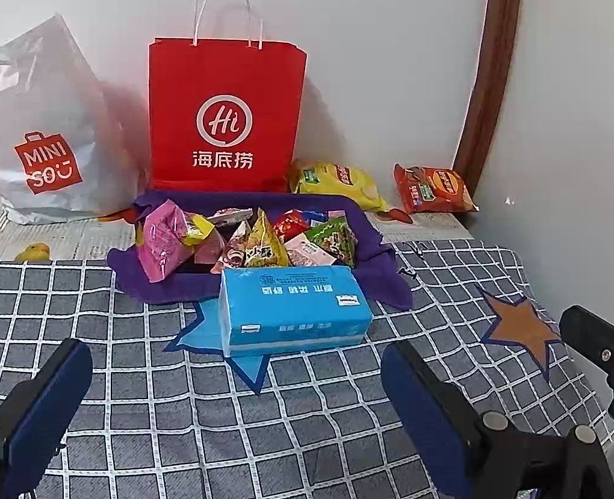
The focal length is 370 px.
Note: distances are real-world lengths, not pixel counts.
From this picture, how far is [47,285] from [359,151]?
2.080ft

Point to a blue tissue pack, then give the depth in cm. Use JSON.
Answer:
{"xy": [294, 309], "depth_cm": 37.6}

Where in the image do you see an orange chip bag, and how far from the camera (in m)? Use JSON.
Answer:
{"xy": [433, 189], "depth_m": 0.752}

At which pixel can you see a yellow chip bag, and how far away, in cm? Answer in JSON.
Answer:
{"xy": [336, 181], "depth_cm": 67.7}

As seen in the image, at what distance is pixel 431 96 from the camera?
2.423 ft

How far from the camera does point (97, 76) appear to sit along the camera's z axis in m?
0.513

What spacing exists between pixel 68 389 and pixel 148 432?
248mm

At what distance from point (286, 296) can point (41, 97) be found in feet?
1.309

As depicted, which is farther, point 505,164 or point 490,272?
point 505,164

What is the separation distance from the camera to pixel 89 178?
1.531 feet

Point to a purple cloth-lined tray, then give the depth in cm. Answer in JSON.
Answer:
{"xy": [134, 279], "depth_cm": 39.2}

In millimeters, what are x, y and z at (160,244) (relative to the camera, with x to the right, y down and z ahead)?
(-166, -5, 397)

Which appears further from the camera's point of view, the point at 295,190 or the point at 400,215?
the point at 400,215

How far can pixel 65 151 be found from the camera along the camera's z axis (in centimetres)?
42.9

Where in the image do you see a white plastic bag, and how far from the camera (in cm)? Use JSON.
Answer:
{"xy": [32, 135], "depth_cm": 39.1}

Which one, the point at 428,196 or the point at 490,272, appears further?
the point at 428,196

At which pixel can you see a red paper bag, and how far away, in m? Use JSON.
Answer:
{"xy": [224, 117], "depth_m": 0.521}

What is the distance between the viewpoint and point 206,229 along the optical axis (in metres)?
0.413

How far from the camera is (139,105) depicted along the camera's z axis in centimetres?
57.0

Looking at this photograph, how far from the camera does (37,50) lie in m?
0.308

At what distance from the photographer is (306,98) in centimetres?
66.3

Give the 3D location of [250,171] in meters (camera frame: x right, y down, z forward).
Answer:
(-0.089, -0.127, 0.585)

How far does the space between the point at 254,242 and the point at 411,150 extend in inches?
19.28
